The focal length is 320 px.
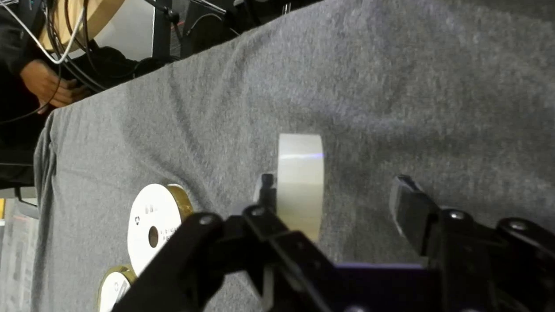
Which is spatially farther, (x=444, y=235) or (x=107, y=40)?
(x=107, y=40)

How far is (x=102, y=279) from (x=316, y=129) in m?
0.36

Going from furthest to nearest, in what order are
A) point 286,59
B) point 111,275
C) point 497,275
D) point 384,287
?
point 111,275, point 286,59, point 497,275, point 384,287

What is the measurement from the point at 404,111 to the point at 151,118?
280 millimetres

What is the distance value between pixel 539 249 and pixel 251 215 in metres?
0.10

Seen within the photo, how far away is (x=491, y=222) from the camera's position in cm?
15.7

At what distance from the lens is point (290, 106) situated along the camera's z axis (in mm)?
241

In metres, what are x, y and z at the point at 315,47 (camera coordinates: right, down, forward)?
(0.027, -0.077, 0.231)

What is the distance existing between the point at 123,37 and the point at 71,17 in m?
0.90

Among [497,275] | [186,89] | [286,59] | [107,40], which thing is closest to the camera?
[497,275]

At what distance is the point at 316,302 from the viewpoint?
7.4 cm

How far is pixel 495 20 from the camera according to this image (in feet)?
0.53

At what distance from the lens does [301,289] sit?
0.08 metres

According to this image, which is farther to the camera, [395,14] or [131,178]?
[131,178]

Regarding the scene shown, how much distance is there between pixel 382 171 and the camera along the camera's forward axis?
7.64 inches

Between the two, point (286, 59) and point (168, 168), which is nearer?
point (286, 59)

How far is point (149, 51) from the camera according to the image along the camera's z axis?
1411 mm

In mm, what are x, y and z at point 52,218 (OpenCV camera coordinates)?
(-372, 104, 541)

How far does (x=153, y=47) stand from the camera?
141.3cm

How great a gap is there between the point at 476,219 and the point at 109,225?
40.4 centimetres

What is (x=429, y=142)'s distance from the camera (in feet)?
0.58

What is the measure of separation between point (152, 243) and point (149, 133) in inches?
4.90

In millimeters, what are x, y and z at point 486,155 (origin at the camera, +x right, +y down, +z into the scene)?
(103, 0, 160)
